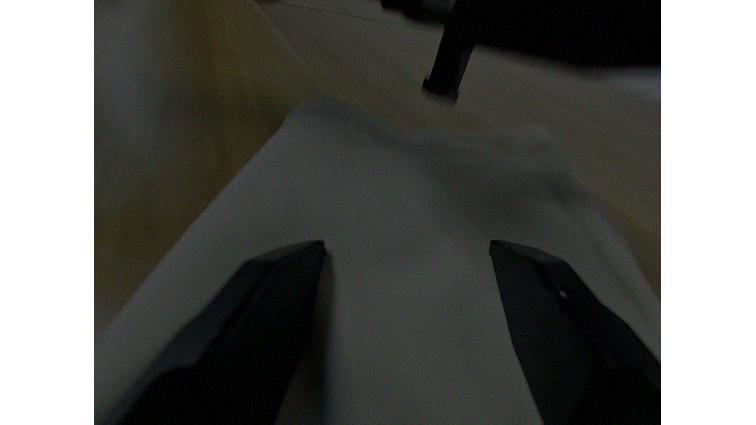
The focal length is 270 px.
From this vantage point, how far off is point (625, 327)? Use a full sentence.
From the viewpoint of this photo, point (625, 327) is 5.6 centimeters away.
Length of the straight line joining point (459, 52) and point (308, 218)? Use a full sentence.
From point (459, 52) to point (308, 218) it is 9.6 centimeters.
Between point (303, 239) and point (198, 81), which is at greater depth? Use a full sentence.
Of point (303, 239) and point (198, 81), the more remote from the camera is point (198, 81).
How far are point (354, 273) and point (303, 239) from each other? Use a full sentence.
The actual distance between point (354, 273) and point (303, 239) is close to 2.3 centimeters.
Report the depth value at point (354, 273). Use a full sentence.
Point (354, 273) lies at roughly 10.1 centimeters from the camera.
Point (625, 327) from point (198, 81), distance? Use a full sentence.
A string stretched from point (625, 327) to point (198, 81) would measure 27.4 centimeters.
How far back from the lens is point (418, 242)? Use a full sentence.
From the viewpoint of this photo, point (418, 242) is 11.4 centimeters away.
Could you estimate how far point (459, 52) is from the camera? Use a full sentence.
The image puts point (459, 52) at a depth of 11.6 centimeters.
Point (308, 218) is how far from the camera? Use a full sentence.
As far as I can tell, point (308, 218) is 11.6 centimeters from the camera.
